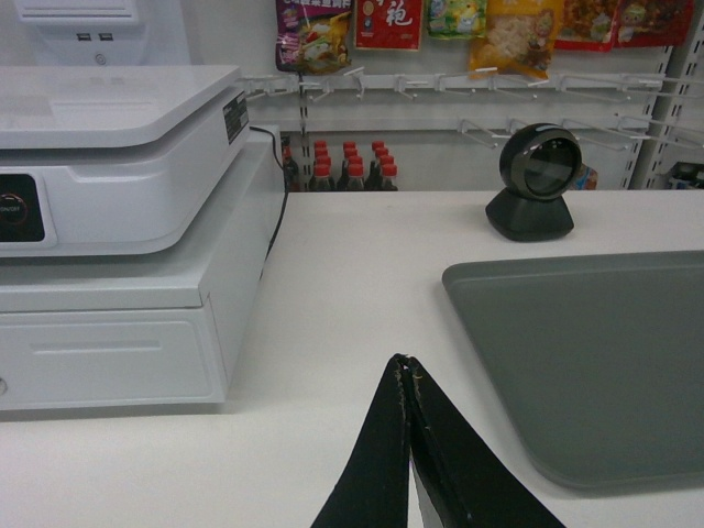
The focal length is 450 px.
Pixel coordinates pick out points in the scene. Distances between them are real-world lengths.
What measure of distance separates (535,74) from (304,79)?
21.22 inches

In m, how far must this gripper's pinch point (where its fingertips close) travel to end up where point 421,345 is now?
0.28

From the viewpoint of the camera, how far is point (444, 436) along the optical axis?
7.4 centimetres

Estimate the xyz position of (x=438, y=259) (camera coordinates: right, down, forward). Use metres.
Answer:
(0.090, -0.015, 0.512)

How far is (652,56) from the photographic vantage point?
1075 mm

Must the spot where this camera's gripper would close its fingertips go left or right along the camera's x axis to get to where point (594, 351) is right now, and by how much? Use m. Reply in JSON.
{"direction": "right", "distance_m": 0.186}

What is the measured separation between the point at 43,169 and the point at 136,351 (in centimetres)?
11.6

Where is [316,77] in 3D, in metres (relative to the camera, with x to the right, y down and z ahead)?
(-0.103, -0.456, 1.039)

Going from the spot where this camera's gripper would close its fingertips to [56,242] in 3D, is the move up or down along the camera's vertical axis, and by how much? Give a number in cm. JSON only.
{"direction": "up", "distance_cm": 3.9}

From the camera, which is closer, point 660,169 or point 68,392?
point 68,392

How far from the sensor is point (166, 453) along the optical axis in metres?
0.28

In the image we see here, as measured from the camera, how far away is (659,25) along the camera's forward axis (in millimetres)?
993

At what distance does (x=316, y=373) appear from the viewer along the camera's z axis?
349 mm

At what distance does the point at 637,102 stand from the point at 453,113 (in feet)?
1.56

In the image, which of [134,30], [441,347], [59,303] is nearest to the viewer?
[59,303]

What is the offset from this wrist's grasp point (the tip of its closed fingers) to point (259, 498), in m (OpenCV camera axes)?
(-0.068, 0.111, 0.158)

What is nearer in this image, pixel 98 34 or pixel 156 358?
pixel 156 358

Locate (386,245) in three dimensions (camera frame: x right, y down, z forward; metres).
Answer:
(0.032, -0.032, 0.544)

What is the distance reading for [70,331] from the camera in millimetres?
267

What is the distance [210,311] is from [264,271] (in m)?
0.21

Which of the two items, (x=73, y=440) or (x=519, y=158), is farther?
(x=519, y=158)

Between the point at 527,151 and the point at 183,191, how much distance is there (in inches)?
15.35

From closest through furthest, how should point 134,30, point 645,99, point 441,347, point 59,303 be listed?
1. point 59,303
2. point 441,347
3. point 134,30
4. point 645,99

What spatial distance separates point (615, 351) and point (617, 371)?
25mm

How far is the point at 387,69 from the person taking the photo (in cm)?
105.2

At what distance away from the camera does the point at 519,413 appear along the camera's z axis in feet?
1.01

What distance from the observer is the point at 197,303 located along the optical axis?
26.2 centimetres
